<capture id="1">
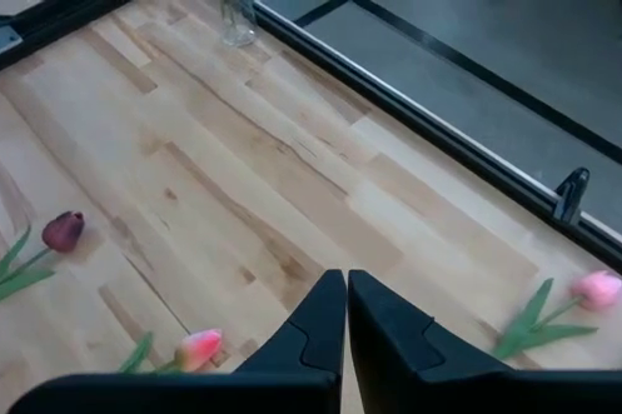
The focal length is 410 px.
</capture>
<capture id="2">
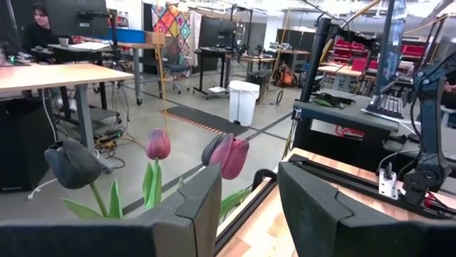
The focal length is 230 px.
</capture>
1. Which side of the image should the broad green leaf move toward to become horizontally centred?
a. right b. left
a
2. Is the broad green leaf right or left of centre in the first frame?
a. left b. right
b
